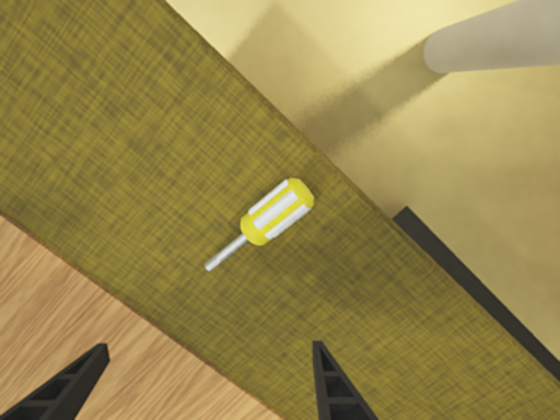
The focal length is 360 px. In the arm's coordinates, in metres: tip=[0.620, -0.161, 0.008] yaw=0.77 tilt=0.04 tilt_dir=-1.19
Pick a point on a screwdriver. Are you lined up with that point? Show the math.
Screwdriver: at (269, 217)
Going straight down, the gripper lands at: (244, 232)
Error right in the image ≈ 0.015 m
Error up in the image ≈ 0.011 m
Image right, in the arm's axes = (cos(yaw), sin(yaw)) = (cos(0.77), sin(0.77)) = (0.718, 0.696)
Image up, in the arm's axes = (-sin(yaw), cos(yaw)) = (-0.696, 0.718)
Move = error right × image right + error up × image up = 0.015 × (0.718, 0.696) + 0.011 × (-0.696, 0.718) = (0.003, 0.018) m
Target = tip + move = (0.620, -0.161) + (0.003, 0.018) = (0.623, -0.143) m
Distance to move = √(0.003² + 0.018²) = 0.018 m
Lined up (within 0.02 m)? 0.018 < 0.02, so yes
